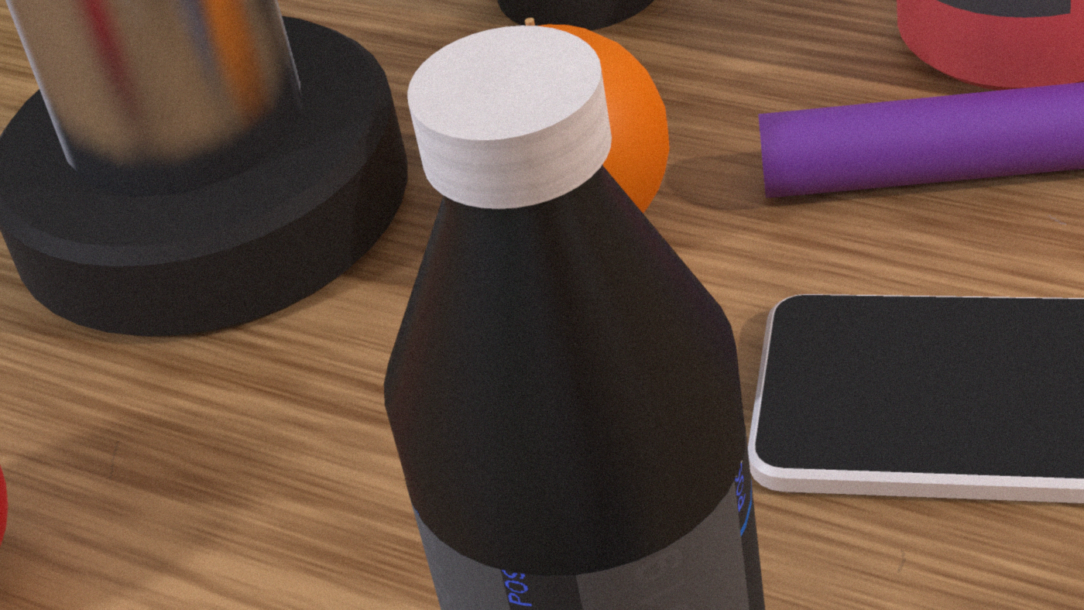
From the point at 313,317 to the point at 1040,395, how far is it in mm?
210

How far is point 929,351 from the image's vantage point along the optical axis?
1.671ft

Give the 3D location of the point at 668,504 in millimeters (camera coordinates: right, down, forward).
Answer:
(21, 33, 320)

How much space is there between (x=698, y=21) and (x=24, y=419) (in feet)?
0.85

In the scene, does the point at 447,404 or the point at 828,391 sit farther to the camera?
the point at 828,391

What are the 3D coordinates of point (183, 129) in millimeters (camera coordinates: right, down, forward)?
(-102, -50, 552)

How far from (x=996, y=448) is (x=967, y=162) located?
0.11 m

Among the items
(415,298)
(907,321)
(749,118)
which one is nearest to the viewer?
(415,298)

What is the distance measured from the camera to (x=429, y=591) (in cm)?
48.3

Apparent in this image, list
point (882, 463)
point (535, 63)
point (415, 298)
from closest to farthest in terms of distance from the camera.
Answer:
point (535, 63) < point (415, 298) < point (882, 463)

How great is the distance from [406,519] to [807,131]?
166 mm

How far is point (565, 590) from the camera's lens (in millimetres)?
327

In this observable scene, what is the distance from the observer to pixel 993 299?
0.52m

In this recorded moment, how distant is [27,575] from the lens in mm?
507

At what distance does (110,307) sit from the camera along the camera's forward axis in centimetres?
56.3

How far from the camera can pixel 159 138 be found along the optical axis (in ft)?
1.81

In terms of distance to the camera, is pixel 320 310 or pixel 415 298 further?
pixel 320 310

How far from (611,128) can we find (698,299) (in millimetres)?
215

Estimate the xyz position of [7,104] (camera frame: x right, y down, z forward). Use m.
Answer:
(-0.188, -0.071, 0.681)

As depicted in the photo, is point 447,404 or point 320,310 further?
point 320,310

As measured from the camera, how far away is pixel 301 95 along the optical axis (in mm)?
595

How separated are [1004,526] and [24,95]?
0.39 metres

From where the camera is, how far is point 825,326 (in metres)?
0.52
